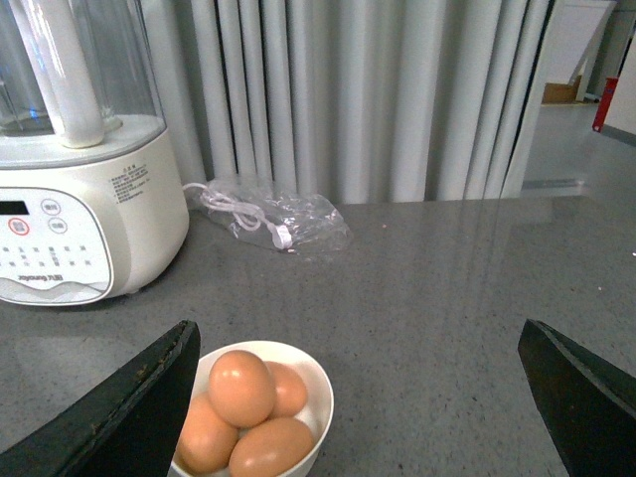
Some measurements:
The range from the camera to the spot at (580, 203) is 66.7 centimetres.
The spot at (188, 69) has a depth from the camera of 57.1 centimetres.
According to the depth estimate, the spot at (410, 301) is 44.4 centimetres from the camera.
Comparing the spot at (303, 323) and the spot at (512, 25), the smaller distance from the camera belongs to the spot at (303, 323).
